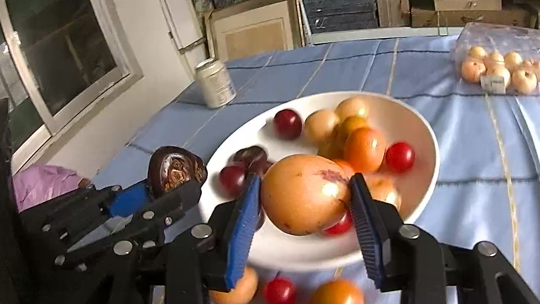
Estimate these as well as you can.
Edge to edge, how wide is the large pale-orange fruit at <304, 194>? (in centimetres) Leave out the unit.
3.7

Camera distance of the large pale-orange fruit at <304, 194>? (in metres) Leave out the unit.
0.104

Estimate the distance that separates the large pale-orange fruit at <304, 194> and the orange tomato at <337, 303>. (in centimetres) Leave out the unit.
10.8

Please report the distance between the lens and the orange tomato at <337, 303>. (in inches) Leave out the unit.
5.8

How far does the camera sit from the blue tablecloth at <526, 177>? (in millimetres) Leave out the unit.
200

